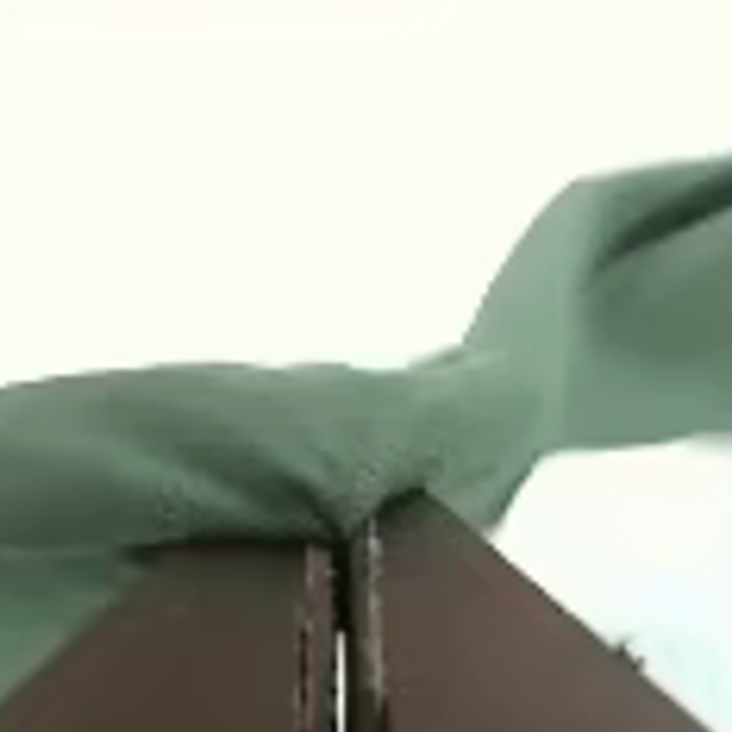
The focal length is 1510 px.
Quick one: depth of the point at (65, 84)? 76.4cm
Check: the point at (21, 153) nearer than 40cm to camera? No
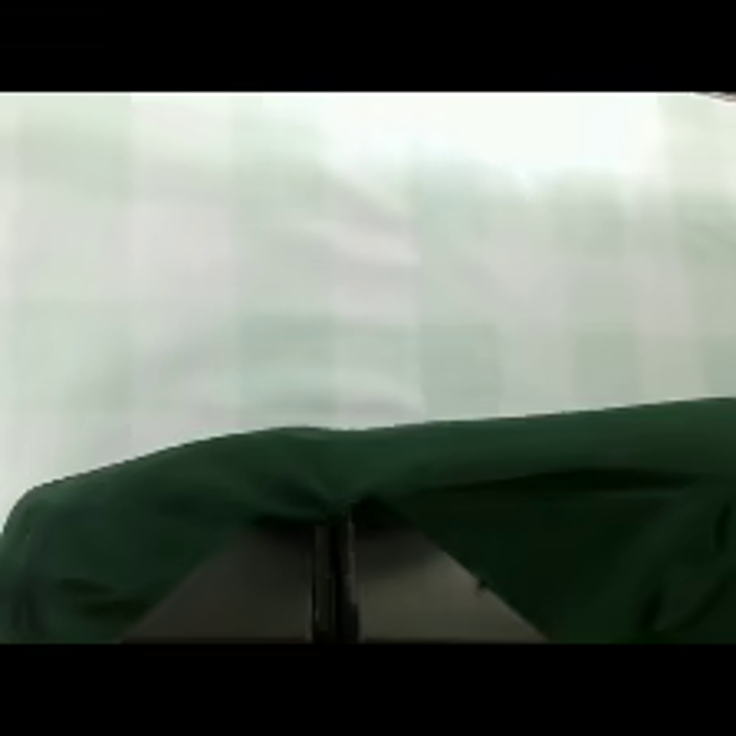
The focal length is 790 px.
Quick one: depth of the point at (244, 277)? 29.1cm
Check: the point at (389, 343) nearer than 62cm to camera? Yes
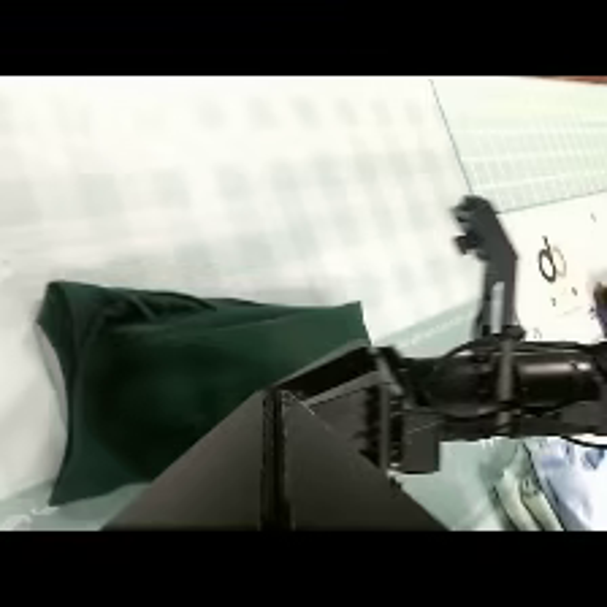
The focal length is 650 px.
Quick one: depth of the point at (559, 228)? 114.6cm
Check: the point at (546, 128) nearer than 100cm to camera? No
